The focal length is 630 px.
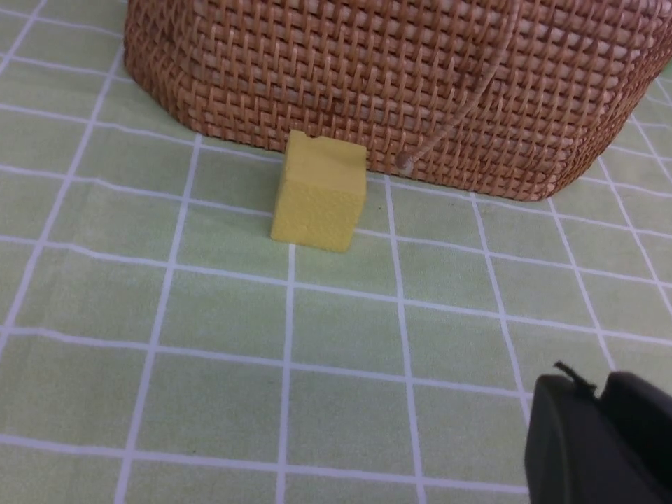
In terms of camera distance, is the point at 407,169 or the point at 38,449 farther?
the point at 407,169

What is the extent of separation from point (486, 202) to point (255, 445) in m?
0.188

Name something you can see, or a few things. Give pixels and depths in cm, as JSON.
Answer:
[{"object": "basket", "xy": [416, 71], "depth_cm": 26.5}]

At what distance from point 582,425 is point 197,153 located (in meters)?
0.229

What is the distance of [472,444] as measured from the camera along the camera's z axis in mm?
223

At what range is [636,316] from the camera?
0.992ft

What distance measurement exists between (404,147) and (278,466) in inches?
6.20

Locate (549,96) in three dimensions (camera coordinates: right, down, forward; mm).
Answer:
(92, -67, 272)

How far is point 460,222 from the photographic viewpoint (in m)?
0.311

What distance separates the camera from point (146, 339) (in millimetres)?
215

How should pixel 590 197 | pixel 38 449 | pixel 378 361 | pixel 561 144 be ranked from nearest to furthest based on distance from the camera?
pixel 38 449
pixel 378 361
pixel 561 144
pixel 590 197

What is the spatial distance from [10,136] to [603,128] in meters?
0.264

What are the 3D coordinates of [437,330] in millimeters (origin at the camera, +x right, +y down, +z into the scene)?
(41, 32, 257)

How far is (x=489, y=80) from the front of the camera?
265mm

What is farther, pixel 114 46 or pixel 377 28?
pixel 114 46

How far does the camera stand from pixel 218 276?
243 millimetres

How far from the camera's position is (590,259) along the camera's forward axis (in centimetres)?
32.5

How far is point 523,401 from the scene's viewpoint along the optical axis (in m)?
0.243
